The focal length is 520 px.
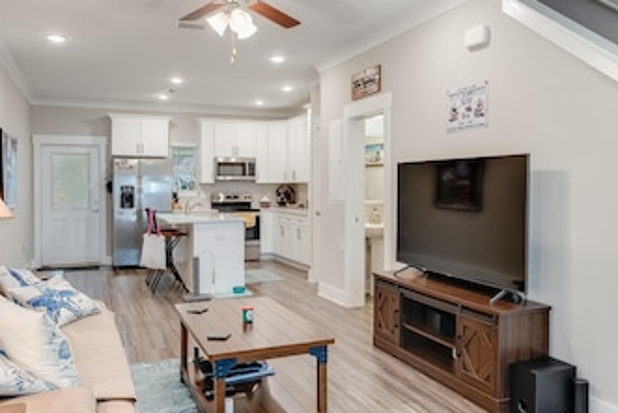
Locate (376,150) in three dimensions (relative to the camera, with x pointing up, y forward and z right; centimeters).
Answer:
(79, 706, 93)

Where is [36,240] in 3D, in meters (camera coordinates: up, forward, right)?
(-0.50, 8.18, -4.23)

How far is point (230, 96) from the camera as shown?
8.09 meters

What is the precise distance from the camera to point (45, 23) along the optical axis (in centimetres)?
449

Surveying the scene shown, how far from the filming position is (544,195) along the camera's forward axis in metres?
3.21

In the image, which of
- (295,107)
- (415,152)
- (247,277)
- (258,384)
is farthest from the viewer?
(295,107)

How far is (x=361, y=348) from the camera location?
4.24 m

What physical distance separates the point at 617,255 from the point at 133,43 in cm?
456

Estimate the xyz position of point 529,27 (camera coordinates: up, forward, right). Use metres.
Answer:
(1.15, 3.20, 1.41)

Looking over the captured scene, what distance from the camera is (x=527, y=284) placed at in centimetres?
317

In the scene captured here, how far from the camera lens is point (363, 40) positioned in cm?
498

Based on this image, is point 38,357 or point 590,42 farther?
point 590,42

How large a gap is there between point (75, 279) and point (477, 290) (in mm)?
5859

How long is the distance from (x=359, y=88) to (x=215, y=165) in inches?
174

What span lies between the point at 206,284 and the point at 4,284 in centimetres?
293

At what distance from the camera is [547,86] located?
3126mm

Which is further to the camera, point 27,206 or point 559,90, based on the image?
point 27,206

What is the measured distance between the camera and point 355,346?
14.1 ft

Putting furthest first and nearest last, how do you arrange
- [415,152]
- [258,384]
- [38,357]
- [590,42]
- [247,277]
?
[247,277] > [415,152] > [258,384] > [590,42] > [38,357]

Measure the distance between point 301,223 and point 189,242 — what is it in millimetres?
2214

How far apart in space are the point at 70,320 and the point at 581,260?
3.14 meters

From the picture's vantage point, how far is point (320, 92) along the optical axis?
630cm

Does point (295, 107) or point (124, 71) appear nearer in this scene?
point (124, 71)
